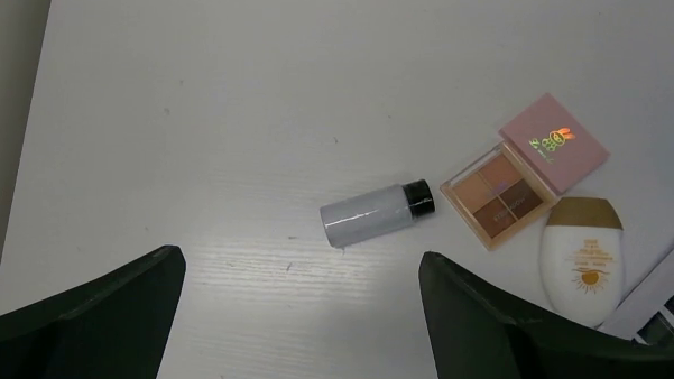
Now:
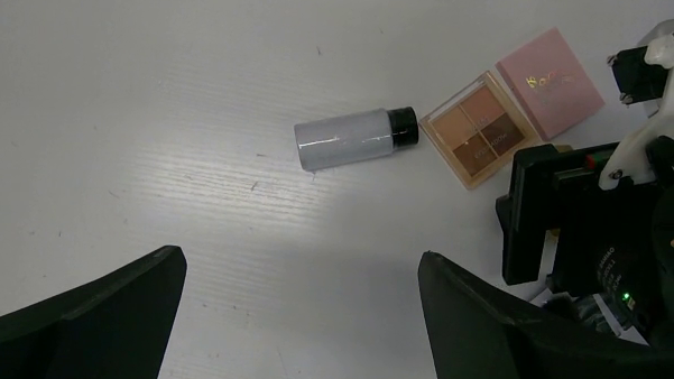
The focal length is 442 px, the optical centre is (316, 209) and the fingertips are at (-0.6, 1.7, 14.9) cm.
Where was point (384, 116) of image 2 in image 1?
[399, 190]
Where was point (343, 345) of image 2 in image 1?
out of view
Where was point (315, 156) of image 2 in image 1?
[342, 233]
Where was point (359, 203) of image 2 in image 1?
[388, 273]
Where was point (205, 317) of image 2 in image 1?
out of view
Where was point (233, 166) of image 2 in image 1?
[269, 250]
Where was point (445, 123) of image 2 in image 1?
[465, 189]
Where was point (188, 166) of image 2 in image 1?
[229, 254]
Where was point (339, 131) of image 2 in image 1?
[360, 208]
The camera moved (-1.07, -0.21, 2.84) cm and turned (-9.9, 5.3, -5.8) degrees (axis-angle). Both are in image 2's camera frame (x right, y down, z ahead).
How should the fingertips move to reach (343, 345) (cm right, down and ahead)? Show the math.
Match in image 1: out of view, so can't triangulate
Depth by eye ≈ 35.3 cm
Right of the camera = (x − centre x) × depth ÷ focal length = (343 − 316) × 35.3 ÷ 442 = 2.2 cm
Down from the camera = (y − centre y) × depth ÷ focal length = (345 − 209) × 35.3 ÷ 442 = 10.9 cm
Offset = (right, down, depth) − fingertips = (2.2, 10.9, 35.3) − (-0.6, 1.7, 14.9) = (2.8, 9.2, 20.4) cm
If I closed now, would that point be between the fingertips? no
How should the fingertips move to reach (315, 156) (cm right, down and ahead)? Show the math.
Match in image 1: (342, 233)
Lens distortion: small
With the camera's turn undone = (342, 233) rotated by (9.9, -5.3, 5.8) degrees = (302, 157)
Disparity in x = 302 − 315 = -13 px
Pixels from centre = 302 − 316 = -14 px
Depth = (focal length × move right − pixels from centre × move ahead) ÷ disparity = (442 × (-1.07) − (-14) × 2.84) ÷ (-13) = (-472.94 − (-39.76)) ÷ (-13) = -433.18 ÷ (-13) = 33.3 cm
Right of the camera = (x − centre x) × depth ÷ focal length = (315 − 316) × 33.3 ÷ 442 = -0.1 cm
Down from the camera = (y − centre y) × depth ÷ focal length = (156 − 209) × 33.3 ÷ 442 = -4.0 cm
Offset = (right, down, depth) − fingertips = (-0.1, -4.0, 33.3) − (-0.6, 1.7, 14.9) = (0.5, -5.7, 18.4) cm
If I closed now, would that point be between the fingertips? no
